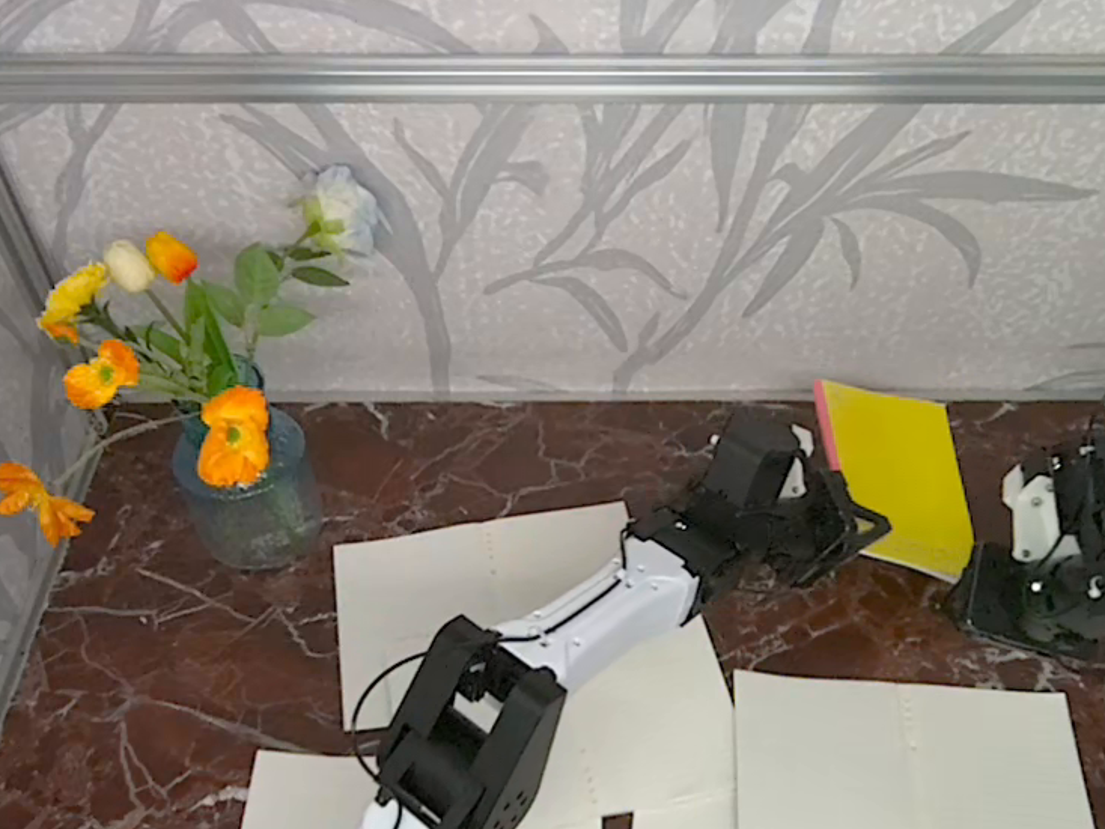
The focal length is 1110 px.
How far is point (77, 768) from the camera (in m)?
0.959
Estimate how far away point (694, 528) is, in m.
0.862
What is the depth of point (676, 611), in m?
0.813
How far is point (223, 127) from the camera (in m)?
1.017
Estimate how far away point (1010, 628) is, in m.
0.773
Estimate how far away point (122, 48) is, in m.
0.958
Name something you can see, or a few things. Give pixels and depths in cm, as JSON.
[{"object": "purple notebook green spine", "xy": [932, 801], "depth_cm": 92.9}, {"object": "glass vase with flowers", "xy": [160, 333], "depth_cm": 95.9}]
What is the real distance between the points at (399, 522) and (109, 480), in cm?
31.6
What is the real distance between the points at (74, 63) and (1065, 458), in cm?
86.1
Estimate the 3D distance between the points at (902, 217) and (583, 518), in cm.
44.2
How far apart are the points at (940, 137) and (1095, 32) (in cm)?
15.0
